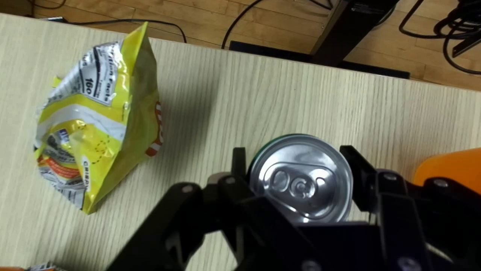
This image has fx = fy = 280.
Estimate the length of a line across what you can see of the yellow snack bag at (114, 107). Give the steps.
True span ≈ 12.2 cm
Opposite edges: (42, 176), (156, 68)
Span in the image = sqrt((156 - 42)^2 + (176 - 68)^2) = 157 px
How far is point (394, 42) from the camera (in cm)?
105.7
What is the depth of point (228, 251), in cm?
25.2
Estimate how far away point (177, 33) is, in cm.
107.9
